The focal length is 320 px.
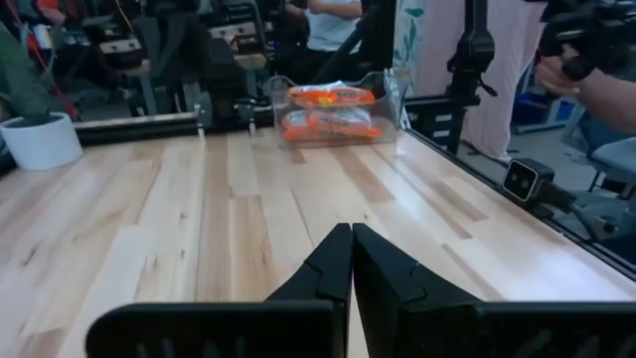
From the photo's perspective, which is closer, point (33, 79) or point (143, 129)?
point (33, 79)

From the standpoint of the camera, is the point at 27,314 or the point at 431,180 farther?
the point at 431,180

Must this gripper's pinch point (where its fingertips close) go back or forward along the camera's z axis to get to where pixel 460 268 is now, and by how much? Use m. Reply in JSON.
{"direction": "forward", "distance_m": 0.225}

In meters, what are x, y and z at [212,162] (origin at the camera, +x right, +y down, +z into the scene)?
(-0.199, -0.036, 0.586)

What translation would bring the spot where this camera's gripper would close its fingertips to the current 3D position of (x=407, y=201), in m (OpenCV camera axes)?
(0.113, 0.008, 0.346)

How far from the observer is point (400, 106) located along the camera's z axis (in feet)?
2.259

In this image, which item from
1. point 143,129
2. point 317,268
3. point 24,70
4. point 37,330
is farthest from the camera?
point 143,129

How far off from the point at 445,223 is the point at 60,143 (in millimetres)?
657

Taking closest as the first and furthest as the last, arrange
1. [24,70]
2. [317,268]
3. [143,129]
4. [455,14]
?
[317,268], [24,70], [143,129], [455,14]

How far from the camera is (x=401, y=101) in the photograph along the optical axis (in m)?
0.693

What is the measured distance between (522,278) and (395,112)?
0.434 meters

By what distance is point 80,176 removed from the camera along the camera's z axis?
54.0cm

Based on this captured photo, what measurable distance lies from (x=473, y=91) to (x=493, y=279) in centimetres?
71.8

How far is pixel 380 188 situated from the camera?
489mm

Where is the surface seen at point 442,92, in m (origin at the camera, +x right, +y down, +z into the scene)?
(0.356, -0.262, 0.939)

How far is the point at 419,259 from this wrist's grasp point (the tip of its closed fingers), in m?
0.267

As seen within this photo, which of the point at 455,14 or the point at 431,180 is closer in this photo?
the point at 431,180

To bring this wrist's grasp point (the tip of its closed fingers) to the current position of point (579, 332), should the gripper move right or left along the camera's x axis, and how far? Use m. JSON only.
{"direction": "right", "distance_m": 0.019}

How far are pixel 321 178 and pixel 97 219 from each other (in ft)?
1.045

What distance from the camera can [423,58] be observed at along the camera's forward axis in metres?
3.730

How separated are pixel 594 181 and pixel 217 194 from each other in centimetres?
289.4

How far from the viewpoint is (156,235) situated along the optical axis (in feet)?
1.295

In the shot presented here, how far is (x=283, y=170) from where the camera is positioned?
551mm

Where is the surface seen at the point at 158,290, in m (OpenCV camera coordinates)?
(-0.160, 0.107, 0.315)

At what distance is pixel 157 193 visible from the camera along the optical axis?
485 mm

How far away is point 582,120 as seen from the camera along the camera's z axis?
1673 millimetres

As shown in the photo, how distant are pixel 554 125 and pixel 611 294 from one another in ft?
14.015
